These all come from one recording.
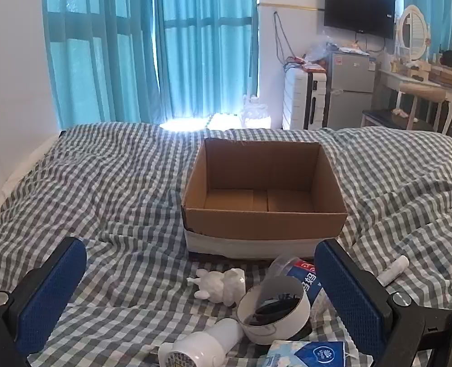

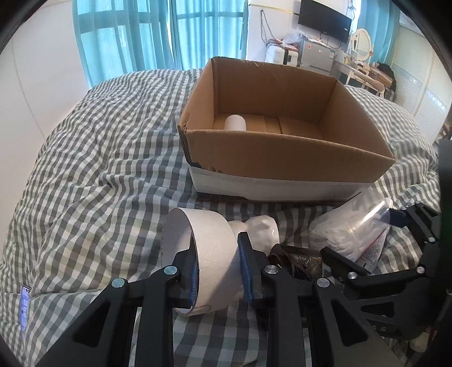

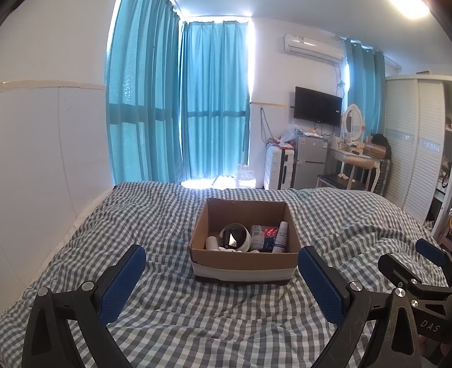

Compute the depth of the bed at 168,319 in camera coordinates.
0.23 m.

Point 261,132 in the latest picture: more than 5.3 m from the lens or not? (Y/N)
N.

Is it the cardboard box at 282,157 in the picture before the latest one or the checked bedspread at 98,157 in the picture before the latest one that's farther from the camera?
The checked bedspread.

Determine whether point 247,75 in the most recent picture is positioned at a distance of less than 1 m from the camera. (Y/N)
N.

